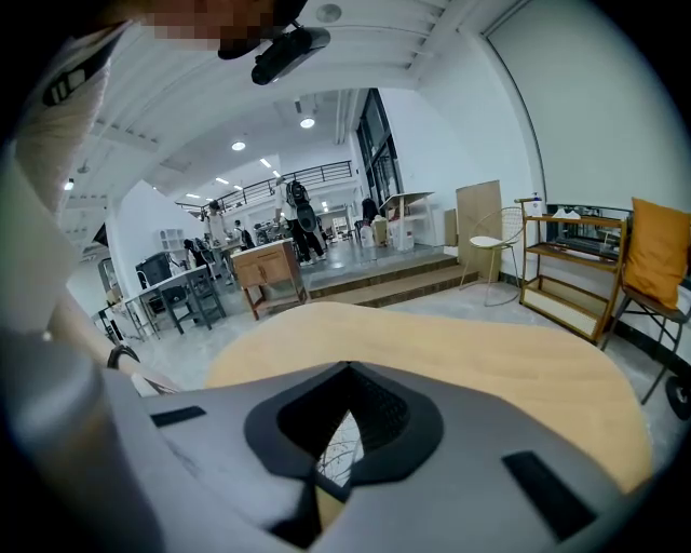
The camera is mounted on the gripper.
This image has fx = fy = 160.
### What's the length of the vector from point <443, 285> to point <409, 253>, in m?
In the real scene, point <443, 285> and point <409, 253> are separated by 0.74 meters, point to point.

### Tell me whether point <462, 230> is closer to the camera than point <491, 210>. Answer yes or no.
No.

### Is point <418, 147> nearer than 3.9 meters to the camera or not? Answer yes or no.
Yes.

